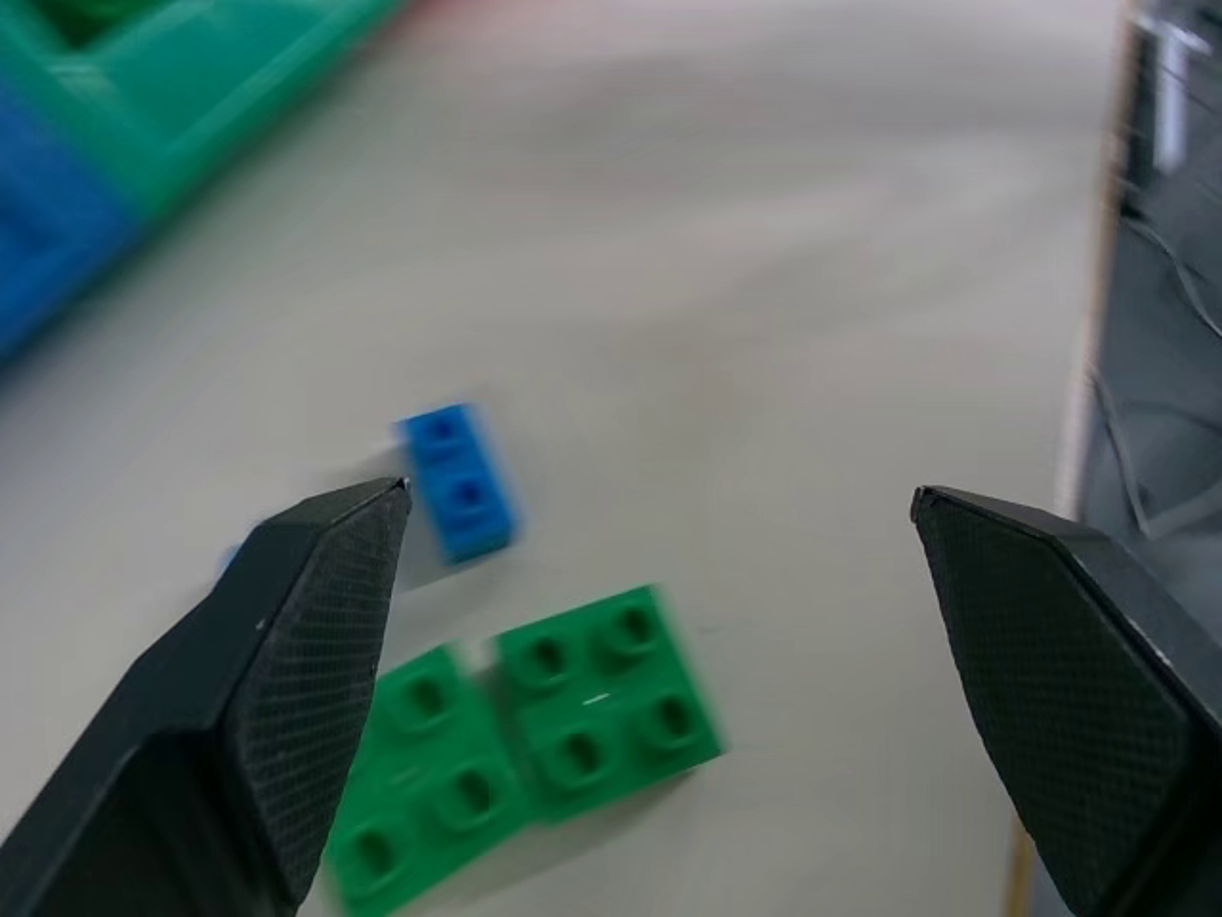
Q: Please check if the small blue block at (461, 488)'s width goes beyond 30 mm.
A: Nope.
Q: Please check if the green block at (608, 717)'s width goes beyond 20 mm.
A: Yep.
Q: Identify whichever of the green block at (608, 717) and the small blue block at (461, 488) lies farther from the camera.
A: small blue block
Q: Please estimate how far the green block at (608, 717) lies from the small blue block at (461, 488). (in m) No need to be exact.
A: 0.05
